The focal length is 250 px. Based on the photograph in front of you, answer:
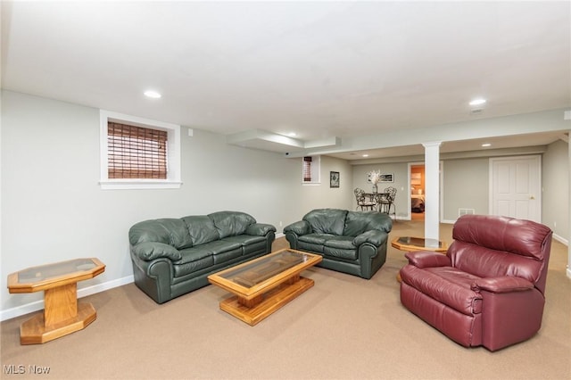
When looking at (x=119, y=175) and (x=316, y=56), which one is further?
(x=119, y=175)

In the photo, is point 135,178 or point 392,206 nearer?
point 135,178

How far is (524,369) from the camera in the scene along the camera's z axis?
177cm

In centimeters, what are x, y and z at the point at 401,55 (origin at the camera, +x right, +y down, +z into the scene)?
(91, -104, 193)

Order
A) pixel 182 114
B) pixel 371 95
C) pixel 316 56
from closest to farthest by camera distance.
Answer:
pixel 316 56 < pixel 371 95 < pixel 182 114

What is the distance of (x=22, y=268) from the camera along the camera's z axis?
2.64m

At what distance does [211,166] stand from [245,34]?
3223mm

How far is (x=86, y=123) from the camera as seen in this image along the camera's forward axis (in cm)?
307

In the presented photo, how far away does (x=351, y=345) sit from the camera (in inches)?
81.0

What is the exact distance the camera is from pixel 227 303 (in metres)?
2.66

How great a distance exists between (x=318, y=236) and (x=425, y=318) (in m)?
2.01

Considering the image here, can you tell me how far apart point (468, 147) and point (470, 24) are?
5.65m

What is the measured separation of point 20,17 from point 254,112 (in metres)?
2.26

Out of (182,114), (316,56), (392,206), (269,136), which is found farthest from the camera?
(392,206)

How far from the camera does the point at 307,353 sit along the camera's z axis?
197cm

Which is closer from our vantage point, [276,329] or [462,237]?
[276,329]

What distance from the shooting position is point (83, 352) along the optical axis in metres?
2.00

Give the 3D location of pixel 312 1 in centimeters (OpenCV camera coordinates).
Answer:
(15, -104, 136)

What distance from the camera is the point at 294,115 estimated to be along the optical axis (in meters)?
3.57

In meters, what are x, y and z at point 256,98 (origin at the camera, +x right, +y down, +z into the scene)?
(-0.33, -1.05, 2.85)

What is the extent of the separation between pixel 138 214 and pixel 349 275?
318cm

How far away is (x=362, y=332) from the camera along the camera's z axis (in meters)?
2.24

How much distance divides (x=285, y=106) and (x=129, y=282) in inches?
126
